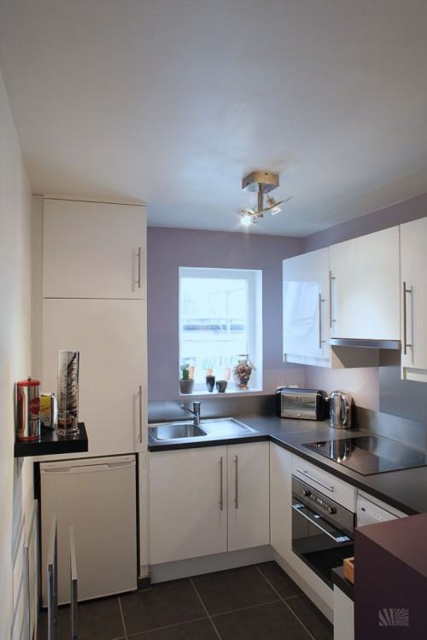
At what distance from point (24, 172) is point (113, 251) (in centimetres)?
68

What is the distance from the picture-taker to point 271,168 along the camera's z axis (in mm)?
2055

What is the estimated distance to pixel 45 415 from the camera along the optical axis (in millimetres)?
1672

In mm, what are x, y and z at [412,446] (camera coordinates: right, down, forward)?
(1167, 746, 2484)

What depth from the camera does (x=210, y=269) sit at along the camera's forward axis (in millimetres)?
3418

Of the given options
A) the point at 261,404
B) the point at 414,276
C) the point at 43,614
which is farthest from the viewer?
the point at 261,404

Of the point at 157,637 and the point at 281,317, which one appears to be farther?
the point at 281,317

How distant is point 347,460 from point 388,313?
0.80 m

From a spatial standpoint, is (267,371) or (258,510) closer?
(258,510)

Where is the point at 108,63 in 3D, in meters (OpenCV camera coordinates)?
(-0.30, -0.73, 1.21)

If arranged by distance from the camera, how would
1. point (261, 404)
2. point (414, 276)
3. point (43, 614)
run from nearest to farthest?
point (414, 276) → point (43, 614) → point (261, 404)

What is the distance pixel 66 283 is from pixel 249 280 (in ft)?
5.36

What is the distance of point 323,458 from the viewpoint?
7.47 feet

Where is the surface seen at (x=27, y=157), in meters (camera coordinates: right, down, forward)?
(-0.84, -0.74, 1.91)

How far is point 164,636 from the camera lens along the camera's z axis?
2.19 metres

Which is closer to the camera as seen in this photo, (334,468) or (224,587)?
(334,468)

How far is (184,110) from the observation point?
1475 millimetres

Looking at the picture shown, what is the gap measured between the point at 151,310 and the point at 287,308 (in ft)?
3.34

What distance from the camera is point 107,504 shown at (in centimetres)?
251

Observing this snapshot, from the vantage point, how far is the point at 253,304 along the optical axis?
3615 millimetres

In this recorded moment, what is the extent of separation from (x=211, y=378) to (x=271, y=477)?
0.89m

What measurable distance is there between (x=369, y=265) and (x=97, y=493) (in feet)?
6.67

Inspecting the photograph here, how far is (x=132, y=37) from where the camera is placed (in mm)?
1089
